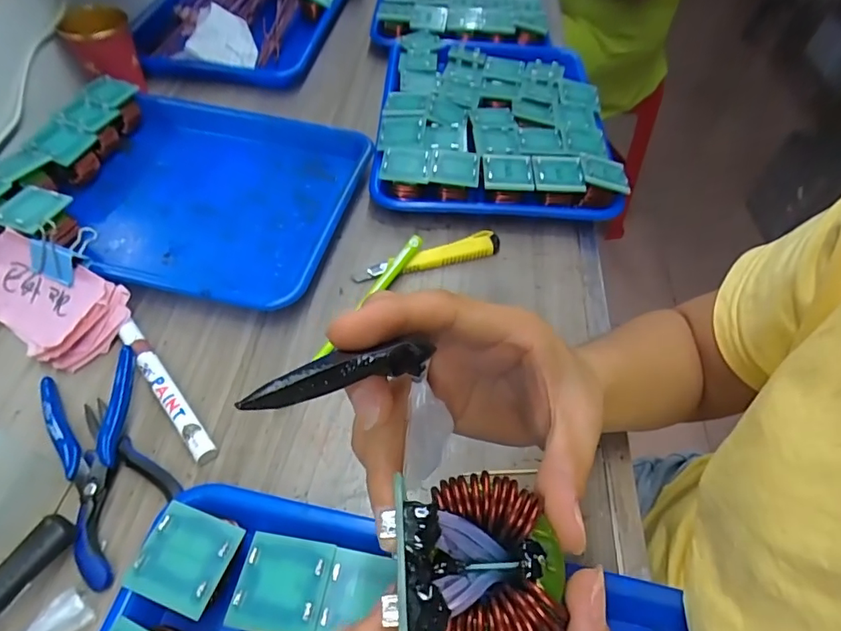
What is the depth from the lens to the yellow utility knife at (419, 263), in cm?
44.9
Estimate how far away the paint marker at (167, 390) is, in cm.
36.4
